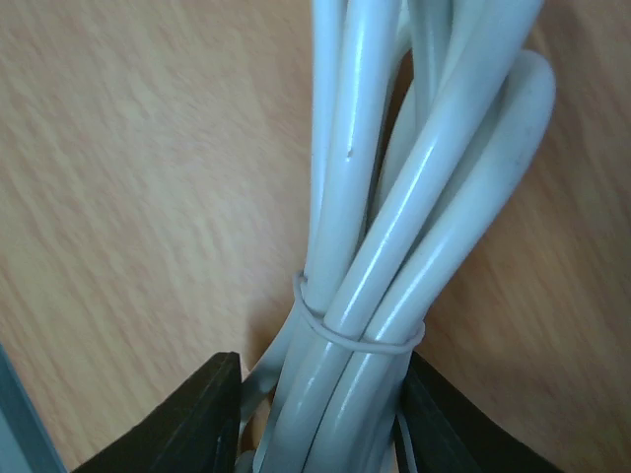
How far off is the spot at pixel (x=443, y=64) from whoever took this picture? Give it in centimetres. 6.3
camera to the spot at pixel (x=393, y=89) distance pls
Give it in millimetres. 82
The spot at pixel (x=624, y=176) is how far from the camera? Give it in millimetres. 83
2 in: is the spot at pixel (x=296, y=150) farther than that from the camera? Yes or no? yes
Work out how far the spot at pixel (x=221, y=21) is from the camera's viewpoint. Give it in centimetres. 9.3
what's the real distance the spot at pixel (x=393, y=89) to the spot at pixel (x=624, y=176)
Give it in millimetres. 54
